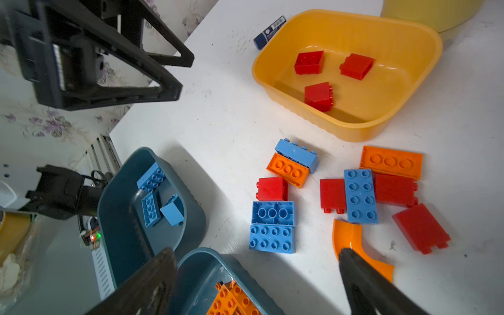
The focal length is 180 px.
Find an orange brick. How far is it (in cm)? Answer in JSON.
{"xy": [386, 161], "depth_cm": 23.4}
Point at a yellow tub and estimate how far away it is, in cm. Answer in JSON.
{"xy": [405, 45], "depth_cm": 24.5}
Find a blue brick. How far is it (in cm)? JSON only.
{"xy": [359, 188], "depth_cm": 22.5}
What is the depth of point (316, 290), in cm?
22.2
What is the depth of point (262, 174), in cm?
31.1
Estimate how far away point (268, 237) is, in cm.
25.0
